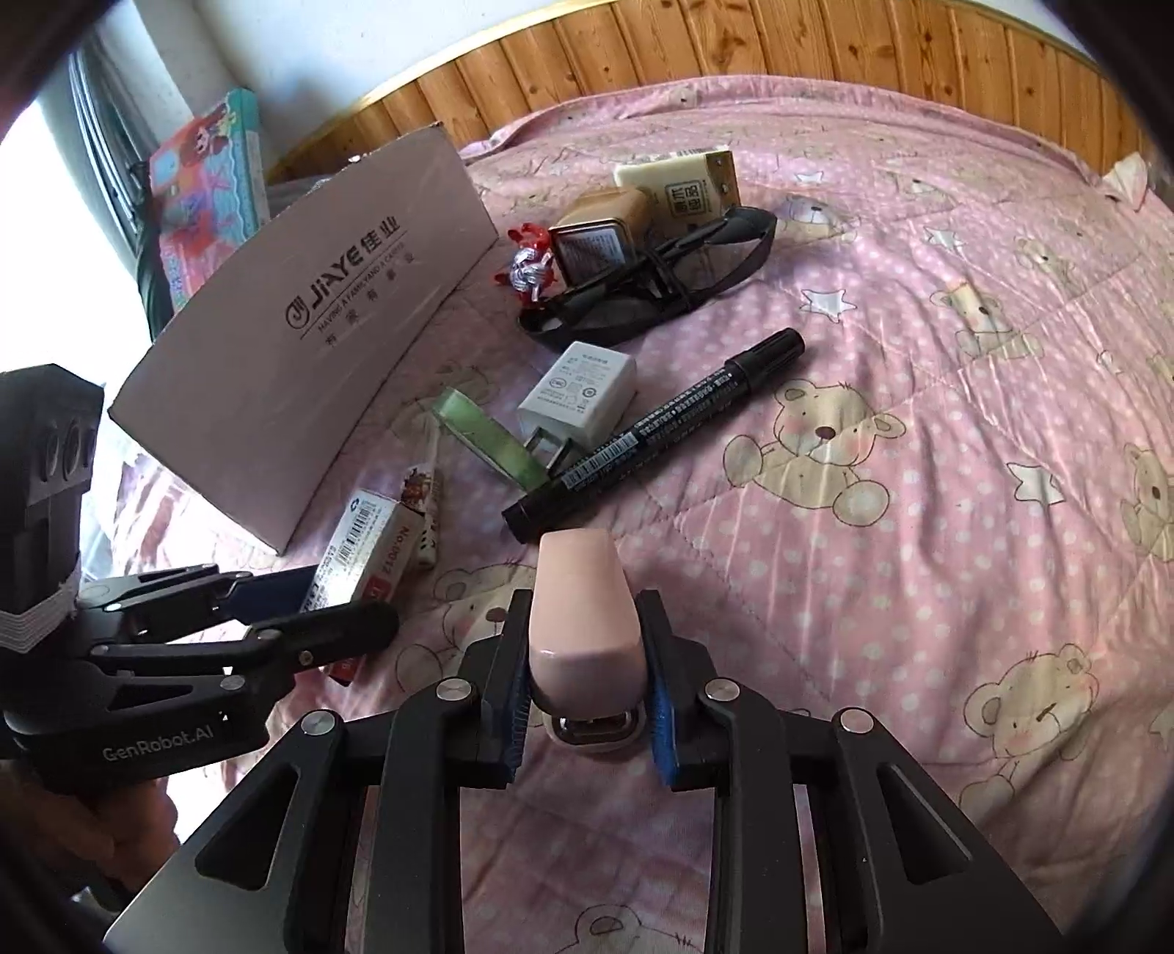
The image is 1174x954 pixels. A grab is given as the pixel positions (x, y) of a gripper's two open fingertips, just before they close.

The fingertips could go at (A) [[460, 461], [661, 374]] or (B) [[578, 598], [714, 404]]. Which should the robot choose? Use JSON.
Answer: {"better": "A", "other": "slips"}

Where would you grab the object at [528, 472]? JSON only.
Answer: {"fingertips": [[483, 495], [624, 343]]}

